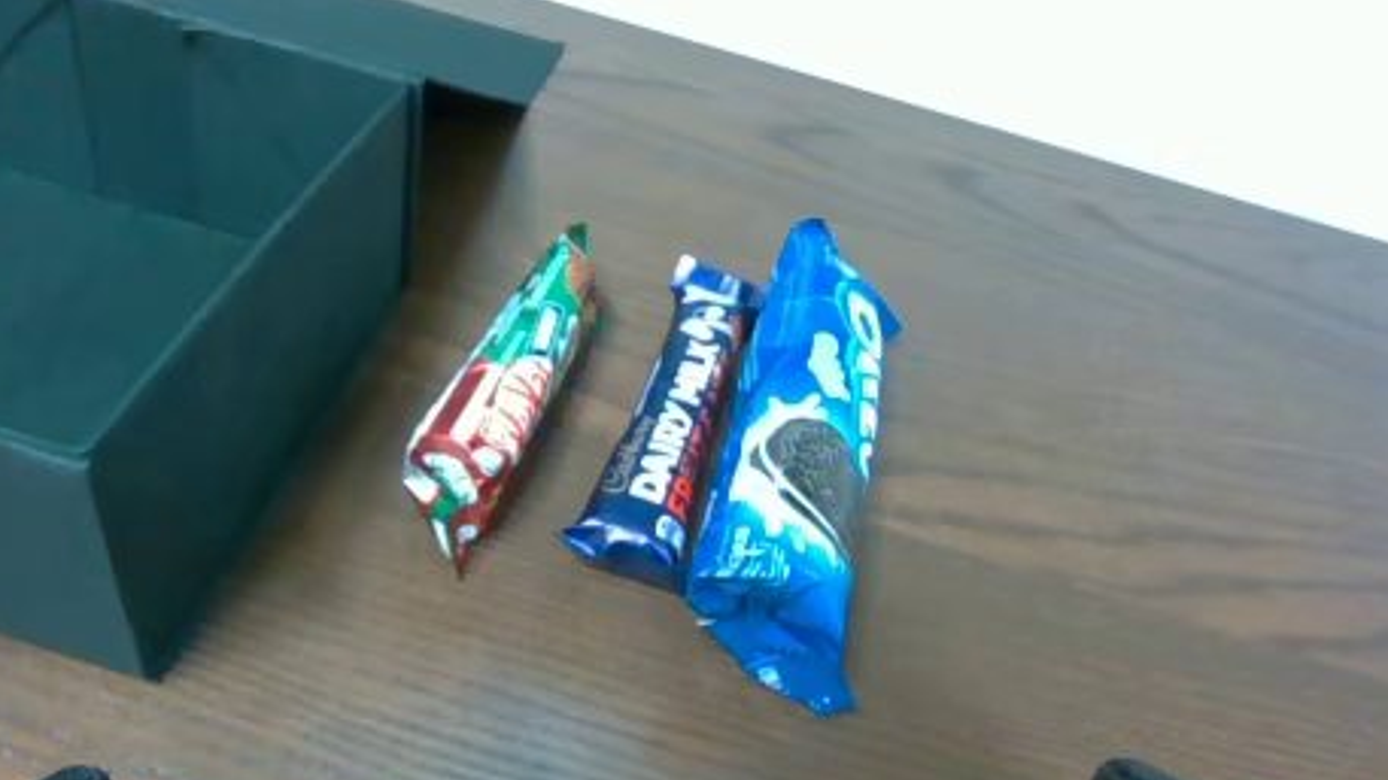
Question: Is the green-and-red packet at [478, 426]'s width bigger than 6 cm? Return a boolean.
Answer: False

